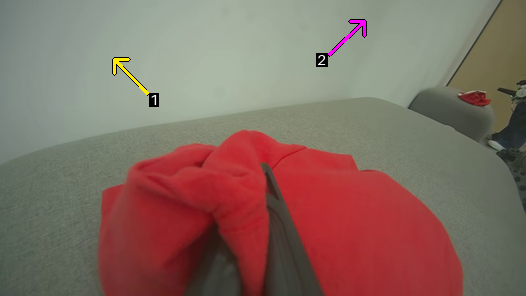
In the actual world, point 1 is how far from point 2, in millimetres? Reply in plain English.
It's about 576mm.
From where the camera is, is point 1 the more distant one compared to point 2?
no
